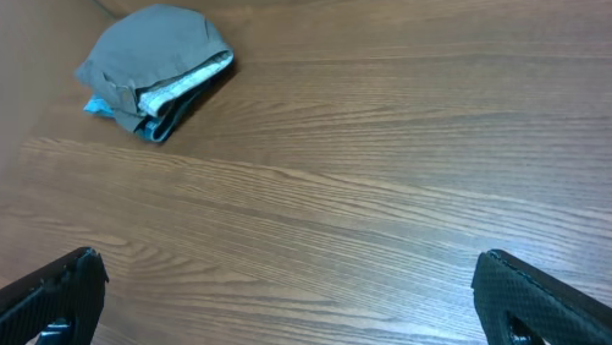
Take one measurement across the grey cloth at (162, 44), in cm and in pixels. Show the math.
Actual span ≈ 24.9 cm
Edge pixels: (101, 96), (199, 14)
Span in the image = √((199 − 101)² + (96 − 14)²) = 128 px
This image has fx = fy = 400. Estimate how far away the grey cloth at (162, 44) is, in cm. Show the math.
Depth = focal length × actual span / span in the image = 400 × 24.9 / 128 = 77.8 cm
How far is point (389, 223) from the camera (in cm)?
50.4
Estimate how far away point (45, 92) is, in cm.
98.6
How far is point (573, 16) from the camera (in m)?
0.56
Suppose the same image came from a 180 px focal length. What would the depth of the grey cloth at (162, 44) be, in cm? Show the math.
Depth = focal length × actual span / span in the image = 180 × 24.9 / 128 = 35.0 cm
